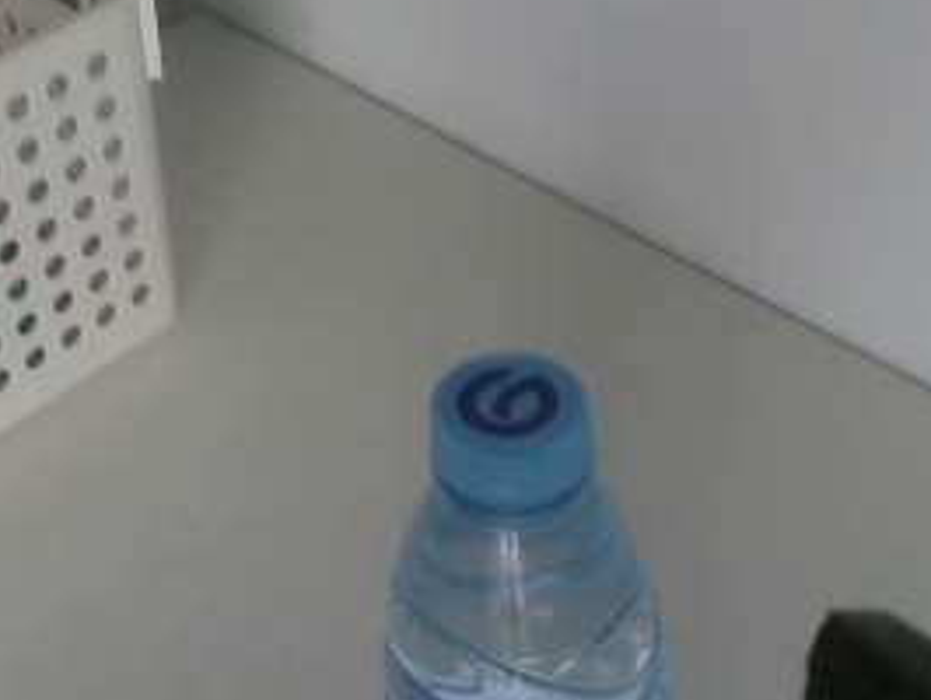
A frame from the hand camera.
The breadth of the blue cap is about 0.030 m.
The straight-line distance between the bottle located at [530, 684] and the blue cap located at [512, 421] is 0.061 m.
